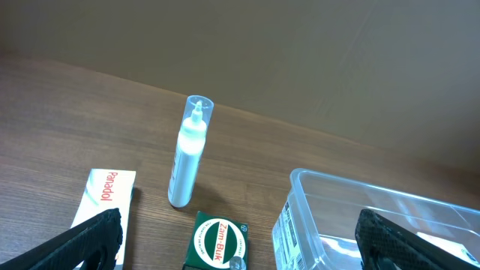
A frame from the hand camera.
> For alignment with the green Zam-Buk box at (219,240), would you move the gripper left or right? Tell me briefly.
Looks like left.
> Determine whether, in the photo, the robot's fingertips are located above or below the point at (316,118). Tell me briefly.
In the photo, the robot's fingertips are below the point at (316,118).
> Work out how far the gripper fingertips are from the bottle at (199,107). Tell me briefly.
17.8 centimetres.
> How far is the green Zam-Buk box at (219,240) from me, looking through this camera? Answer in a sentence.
I'd say 25.4 centimetres.
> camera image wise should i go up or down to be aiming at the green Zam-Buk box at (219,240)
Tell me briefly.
Down, toward the green Zam-Buk box at (219,240).
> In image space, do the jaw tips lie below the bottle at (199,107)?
Yes.
